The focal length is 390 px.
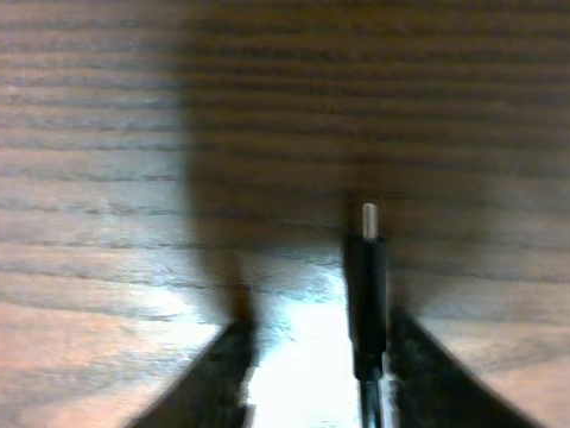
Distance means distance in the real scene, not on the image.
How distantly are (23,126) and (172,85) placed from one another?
0.103ft

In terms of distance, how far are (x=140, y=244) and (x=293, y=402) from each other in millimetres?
59

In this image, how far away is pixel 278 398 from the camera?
10.4 cm

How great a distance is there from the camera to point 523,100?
6.6 cm

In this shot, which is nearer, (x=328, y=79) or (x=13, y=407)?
(x=328, y=79)

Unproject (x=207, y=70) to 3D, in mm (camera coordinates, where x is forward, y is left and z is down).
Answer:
(69, 14, -25)

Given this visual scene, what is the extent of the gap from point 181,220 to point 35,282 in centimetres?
4.1

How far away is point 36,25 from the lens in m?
0.068

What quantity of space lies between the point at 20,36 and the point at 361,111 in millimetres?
61

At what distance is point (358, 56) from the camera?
2.58 inches

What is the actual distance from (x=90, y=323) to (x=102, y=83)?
0.192 feet

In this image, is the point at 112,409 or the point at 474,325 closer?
the point at 474,325

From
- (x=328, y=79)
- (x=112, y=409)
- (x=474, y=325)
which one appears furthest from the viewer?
(x=112, y=409)

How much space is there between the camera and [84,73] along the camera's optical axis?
0.233 feet

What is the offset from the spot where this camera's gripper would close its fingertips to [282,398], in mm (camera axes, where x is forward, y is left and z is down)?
(9, 6, 15)

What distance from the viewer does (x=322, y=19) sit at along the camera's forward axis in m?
0.064

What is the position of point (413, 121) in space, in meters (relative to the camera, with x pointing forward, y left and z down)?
(0.069, -0.024, -0.017)

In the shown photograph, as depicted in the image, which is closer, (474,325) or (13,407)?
(474,325)

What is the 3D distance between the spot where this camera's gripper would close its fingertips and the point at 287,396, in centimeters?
1.7

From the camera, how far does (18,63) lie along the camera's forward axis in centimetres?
7.1

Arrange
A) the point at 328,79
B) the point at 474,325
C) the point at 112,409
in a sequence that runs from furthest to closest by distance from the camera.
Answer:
the point at 112,409
the point at 474,325
the point at 328,79

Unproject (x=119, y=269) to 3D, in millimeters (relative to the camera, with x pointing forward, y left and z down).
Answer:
(89, 37, 12)

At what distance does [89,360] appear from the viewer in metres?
0.103

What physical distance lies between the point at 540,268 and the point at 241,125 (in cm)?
7.0

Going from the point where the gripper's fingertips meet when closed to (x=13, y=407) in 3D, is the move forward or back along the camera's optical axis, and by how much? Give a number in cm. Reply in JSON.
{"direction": "forward", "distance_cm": 1.9}

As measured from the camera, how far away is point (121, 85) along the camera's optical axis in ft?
0.234

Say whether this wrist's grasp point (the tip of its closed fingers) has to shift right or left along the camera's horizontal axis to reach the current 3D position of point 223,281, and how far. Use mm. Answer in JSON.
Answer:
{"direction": "left", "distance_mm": 19}
